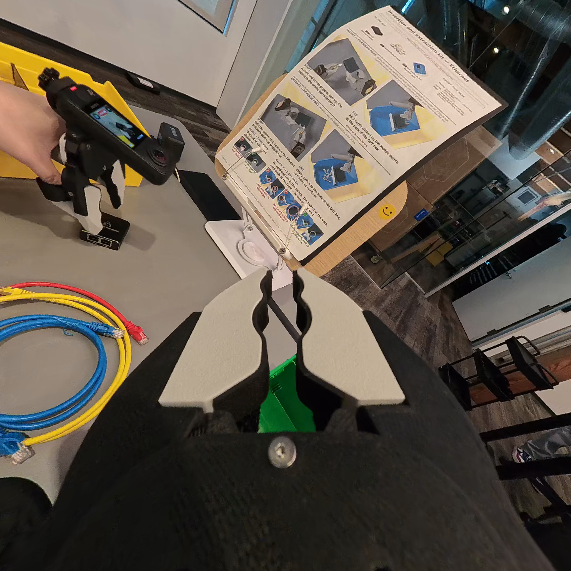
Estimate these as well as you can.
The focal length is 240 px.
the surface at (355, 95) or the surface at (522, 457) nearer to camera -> the surface at (355, 95)
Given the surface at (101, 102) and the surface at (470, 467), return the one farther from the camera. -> the surface at (101, 102)
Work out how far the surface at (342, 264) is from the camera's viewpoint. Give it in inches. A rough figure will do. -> approx. 103in
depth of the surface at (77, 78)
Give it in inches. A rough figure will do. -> approx. 18in
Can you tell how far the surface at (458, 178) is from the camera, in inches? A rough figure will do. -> approx. 95in
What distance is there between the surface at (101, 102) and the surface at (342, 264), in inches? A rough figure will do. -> approx. 98in
